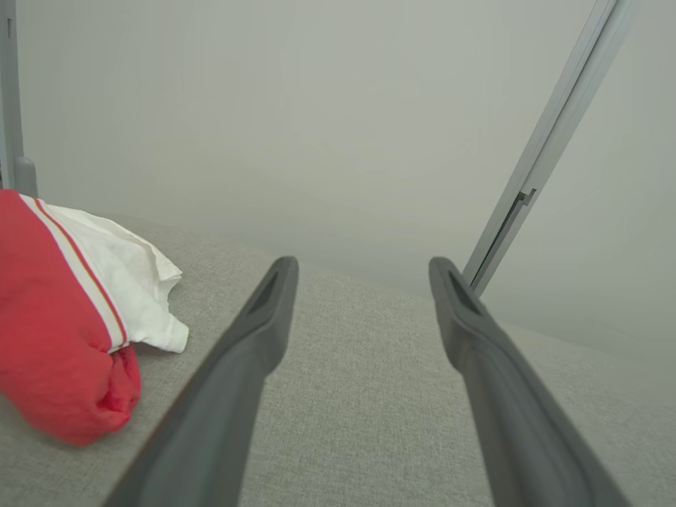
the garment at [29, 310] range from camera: 20.0 cm
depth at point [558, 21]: 49.6 cm
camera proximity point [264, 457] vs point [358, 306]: point [264, 457]
